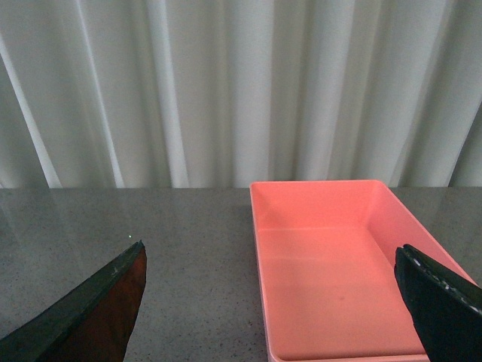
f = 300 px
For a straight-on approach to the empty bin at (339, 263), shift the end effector 154 mm to the right and 293 mm down.
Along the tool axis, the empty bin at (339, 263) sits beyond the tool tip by 291 mm.
